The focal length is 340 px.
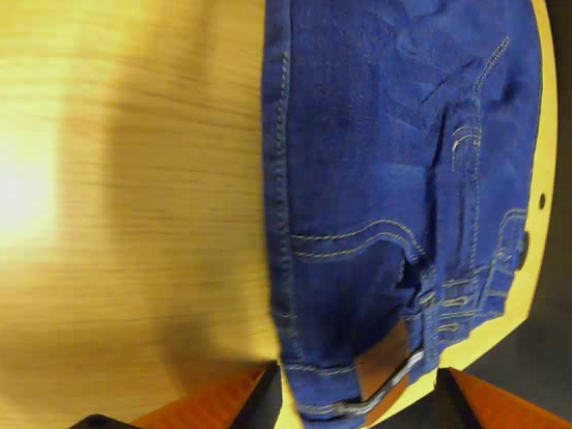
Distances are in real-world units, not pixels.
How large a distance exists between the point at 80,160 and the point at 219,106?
0.163ft

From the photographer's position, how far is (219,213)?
0.371 ft

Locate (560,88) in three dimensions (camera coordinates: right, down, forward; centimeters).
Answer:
(41.0, -23.9, 35.3)

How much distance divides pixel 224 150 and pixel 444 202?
0.401 ft

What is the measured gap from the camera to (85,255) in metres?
0.09

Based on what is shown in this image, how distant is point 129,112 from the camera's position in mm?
91

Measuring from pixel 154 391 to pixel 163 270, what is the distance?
0.178 ft

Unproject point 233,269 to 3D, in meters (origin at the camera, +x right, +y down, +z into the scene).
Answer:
(-0.019, 0.022, 0.118)

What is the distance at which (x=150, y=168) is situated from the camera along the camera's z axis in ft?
0.32

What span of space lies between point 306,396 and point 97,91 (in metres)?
0.16

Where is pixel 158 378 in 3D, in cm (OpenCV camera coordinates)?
(-5.1, 6.7, 10.4)

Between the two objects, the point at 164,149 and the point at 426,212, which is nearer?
the point at 164,149

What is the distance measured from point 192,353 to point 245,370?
0.03 m

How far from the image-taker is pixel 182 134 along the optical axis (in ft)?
0.33

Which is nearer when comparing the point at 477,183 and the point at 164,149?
the point at 164,149

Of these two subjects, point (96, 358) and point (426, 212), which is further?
point (426, 212)

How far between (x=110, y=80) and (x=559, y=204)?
54.5cm

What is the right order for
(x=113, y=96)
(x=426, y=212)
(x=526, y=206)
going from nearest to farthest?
(x=113, y=96) < (x=426, y=212) < (x=526, y=206)

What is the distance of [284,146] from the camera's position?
0.12 m

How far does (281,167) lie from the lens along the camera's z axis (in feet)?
0.38

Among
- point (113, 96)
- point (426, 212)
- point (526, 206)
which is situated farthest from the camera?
point (526, 206)

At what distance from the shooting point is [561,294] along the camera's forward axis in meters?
0.36

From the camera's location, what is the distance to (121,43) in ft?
0.27
